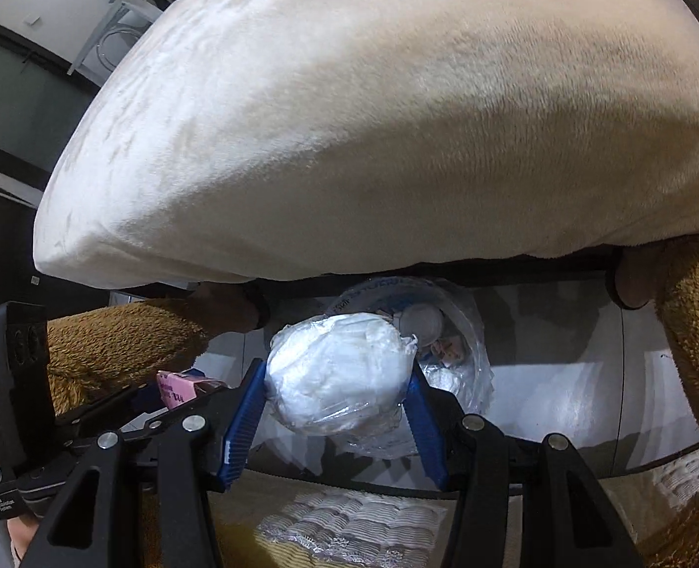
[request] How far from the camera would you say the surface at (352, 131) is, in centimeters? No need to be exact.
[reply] It's roughly 11 cm from the lens.
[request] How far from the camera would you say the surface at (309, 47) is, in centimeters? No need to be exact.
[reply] It's roughly 11 cm from the lens.
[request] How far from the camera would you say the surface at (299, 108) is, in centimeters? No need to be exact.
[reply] It's roughly 12 cm from the lens.
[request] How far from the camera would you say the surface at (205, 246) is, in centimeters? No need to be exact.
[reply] It's roughly 21 cm from the lens.
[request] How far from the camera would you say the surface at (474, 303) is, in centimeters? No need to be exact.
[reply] It's roughly 39 cm from the lens.
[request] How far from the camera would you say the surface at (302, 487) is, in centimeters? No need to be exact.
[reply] It's roughly 38 cm from the lens.
